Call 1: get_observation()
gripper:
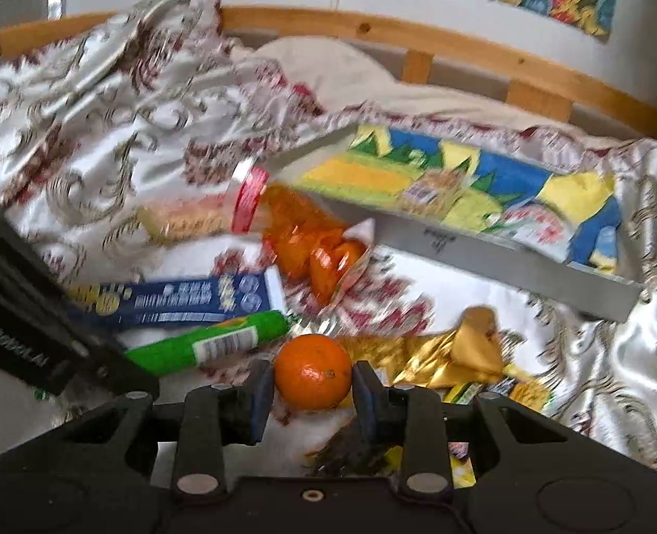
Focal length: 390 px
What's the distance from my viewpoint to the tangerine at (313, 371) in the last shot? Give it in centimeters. 13.9
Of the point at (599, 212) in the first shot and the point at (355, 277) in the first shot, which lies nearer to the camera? point at (355, 277) in the first shot
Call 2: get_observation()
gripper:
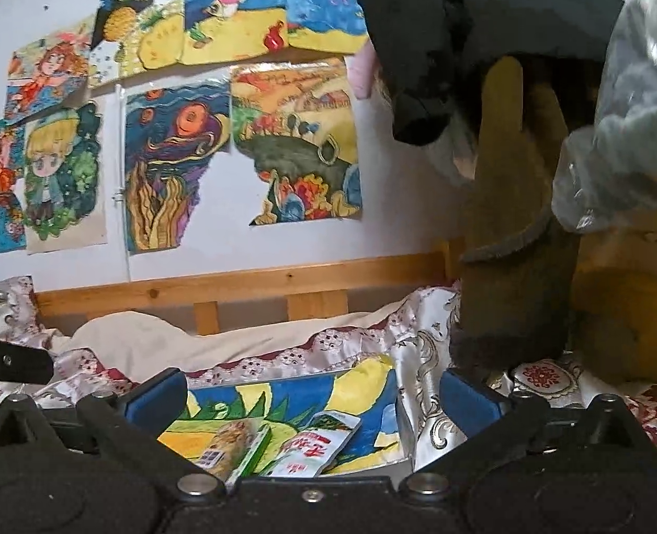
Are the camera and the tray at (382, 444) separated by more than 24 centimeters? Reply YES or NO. YES
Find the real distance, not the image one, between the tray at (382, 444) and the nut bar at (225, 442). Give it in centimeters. 17.4
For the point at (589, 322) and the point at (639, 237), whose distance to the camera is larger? point at (589, 322)
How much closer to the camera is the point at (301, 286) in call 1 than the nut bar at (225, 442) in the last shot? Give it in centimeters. 13.0
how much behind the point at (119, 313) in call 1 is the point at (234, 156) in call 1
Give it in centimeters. 23.2
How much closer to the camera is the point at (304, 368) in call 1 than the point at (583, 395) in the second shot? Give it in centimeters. 14.2
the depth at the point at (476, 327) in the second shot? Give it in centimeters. 38.7
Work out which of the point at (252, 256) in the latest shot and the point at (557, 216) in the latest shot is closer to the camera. point at (557, 216) in the latest shot
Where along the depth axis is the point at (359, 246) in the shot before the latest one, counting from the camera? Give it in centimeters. 25.8
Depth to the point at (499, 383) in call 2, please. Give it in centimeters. 38.6
